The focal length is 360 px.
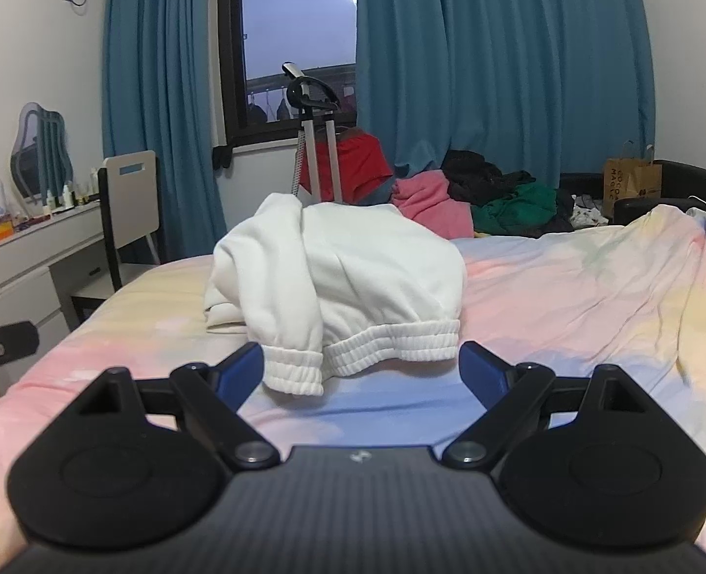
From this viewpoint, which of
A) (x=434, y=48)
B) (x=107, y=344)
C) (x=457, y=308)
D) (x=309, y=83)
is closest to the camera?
(x=457, y=308)

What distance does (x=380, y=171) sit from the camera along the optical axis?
4.581 ft

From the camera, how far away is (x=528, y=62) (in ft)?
4.589

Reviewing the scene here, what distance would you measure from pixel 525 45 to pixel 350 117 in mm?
984

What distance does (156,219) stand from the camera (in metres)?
1.489

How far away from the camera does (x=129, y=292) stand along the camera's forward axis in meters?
0.628

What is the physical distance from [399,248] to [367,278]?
5.2 centimetres

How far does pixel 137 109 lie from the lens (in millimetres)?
1753

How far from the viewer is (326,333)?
13.60 inches

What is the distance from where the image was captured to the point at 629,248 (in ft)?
1.817

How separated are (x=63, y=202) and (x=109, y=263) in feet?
2.138

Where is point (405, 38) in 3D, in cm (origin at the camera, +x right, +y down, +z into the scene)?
(24.2, -116.5, 141.6)

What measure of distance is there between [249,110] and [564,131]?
175.7cm

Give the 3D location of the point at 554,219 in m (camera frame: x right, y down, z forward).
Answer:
(0.727, -0.237, 1.156)

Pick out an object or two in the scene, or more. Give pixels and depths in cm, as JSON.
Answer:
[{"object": "steamer stand", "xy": [311, 160], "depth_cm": 120.7}]

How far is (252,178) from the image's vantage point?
6.238ft

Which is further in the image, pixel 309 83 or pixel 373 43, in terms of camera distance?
pixel 373 43
